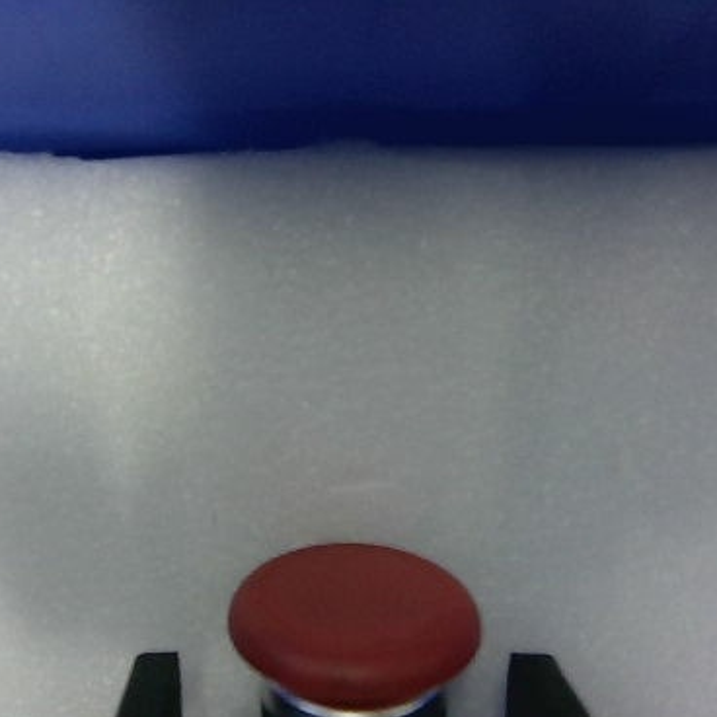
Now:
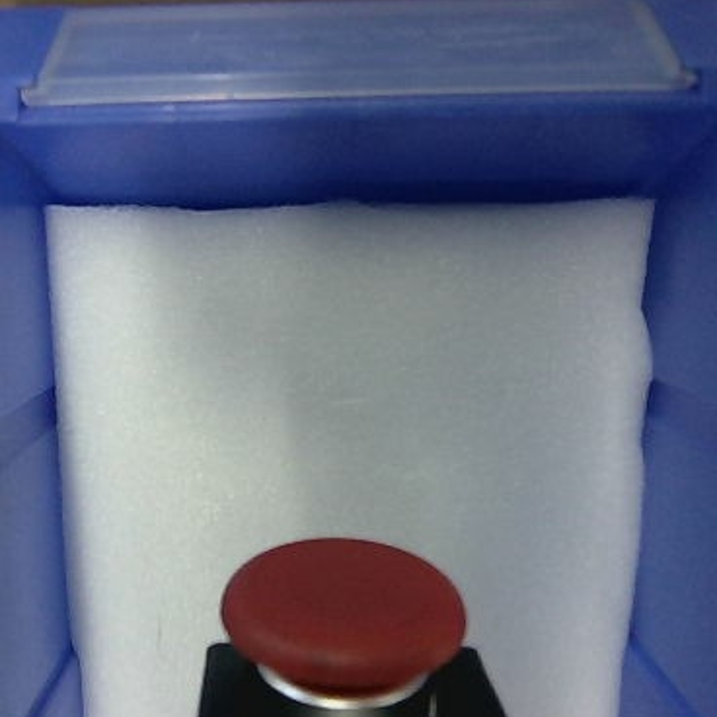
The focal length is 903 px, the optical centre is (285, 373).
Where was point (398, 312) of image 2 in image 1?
[442, 337]
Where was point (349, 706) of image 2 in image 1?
moved
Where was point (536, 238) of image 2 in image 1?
[684, 209]
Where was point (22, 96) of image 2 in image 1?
out of view
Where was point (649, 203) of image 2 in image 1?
out of view
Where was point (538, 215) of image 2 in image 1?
[690, 167]
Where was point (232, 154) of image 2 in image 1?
[140, 48]
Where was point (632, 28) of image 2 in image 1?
out of view
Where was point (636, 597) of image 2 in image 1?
out of view
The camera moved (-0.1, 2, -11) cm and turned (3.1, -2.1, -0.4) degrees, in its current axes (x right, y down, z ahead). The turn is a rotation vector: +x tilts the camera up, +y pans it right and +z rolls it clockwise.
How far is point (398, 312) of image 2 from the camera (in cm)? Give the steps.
Match in image 1: (442, 337)
Lens distortion: small
With the camera's turn undone = (442, 337) rotated by (-3.1, 2.1, 0.4) degrees = (476, 387)
Shift in x = 476 − 398 = 78 px
Pixels from centre = 476 − 285 = 191 px
Depth = (focal length × move right − pixels from centre × move ahead) ÷ shift = (903 × (-0.1) − 191 × (-11)) ÷ 78 = (-90.3 − (-2101)) ÷ 78 = 2010.7 ÷ 78 = 25.8 cm
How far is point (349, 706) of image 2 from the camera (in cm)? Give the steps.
Match in image 1: it moved, so can't triangulate
Depth by eye ≈ 13.2 cm
